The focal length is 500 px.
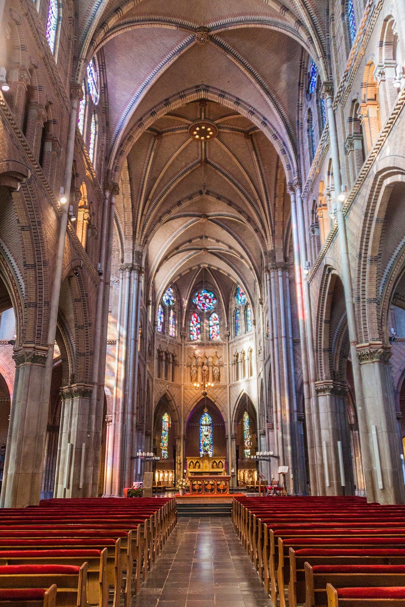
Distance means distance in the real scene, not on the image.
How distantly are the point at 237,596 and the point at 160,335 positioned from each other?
3696cm

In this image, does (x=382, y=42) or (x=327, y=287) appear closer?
(x=382, y=42)

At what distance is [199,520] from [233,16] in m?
20.5

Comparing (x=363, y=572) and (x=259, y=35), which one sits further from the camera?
(x=259, y=35)

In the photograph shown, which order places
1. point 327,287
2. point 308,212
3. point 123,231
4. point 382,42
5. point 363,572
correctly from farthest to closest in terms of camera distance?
1. point 123,231
2. point 308,212
3. point 327,287
4. point 382,42
5. point 363,572

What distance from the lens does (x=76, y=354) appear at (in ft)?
65.1

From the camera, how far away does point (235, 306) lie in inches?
1850

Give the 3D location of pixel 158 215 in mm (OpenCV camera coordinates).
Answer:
(-2924, -5887, 33530)

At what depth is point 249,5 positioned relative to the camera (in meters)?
20.8

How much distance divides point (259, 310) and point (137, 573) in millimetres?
33613

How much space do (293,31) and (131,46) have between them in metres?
7.59

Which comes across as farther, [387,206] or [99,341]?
[99,341]

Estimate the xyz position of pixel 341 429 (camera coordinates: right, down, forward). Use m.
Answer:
(5.13, 4.62, 18.56)

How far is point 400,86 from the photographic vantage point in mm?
11104

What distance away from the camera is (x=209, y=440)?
151 feet

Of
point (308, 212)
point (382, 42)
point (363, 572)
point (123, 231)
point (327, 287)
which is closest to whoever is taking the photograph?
point (363, 572)

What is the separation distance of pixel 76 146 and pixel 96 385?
904 centimetres

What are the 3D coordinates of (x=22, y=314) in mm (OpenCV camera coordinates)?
(-5150, 321, 14428)

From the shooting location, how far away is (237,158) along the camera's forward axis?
101 feet

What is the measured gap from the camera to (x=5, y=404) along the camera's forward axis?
93.8 ft

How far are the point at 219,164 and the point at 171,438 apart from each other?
25.2 m

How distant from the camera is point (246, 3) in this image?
20814mm

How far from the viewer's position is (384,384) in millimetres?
13799
